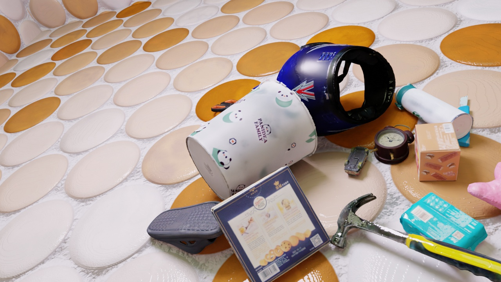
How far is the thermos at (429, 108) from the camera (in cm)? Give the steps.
Edges: (396, 92), (470, 129)
Actual size across the view ≈ 21.4 cm
Size in the image = √((470 − 396)² + (129 − 92)²) = 83 px
Focal length ≈ 360 px
Depth = focal length × actual size ÷ size in the image = 360 × 21.4 ÷ 83 = 92.8 cm
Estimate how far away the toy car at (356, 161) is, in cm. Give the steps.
Edges: (362, 146), (349, 175)
Actual size across the view ≈ 7.7 cm
Size in the image = √((362 − 349)² + (175 − 146)²) = 32 px
Depth = focal length × actual size ÷ size in the image = 360 × 7.7 ÷ 32 = 86.6 cm
